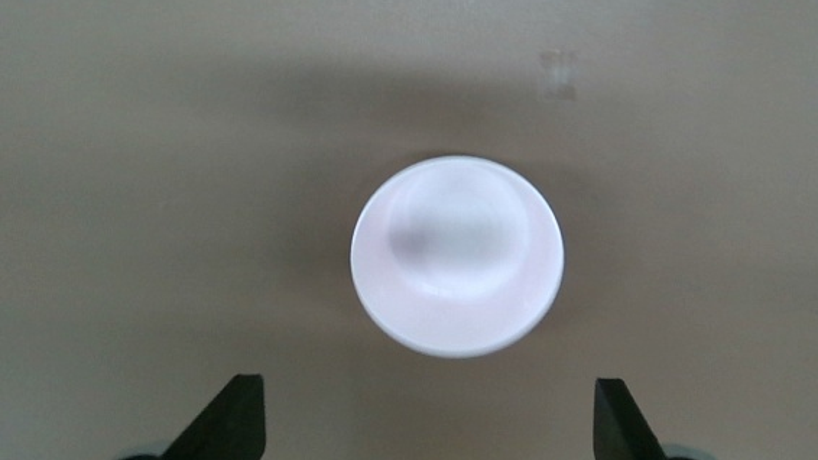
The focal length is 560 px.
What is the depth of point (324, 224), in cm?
35.6
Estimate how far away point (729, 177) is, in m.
0.35
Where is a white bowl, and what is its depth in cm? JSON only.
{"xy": [457, 253], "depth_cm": 36.3}
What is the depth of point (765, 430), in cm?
40.9
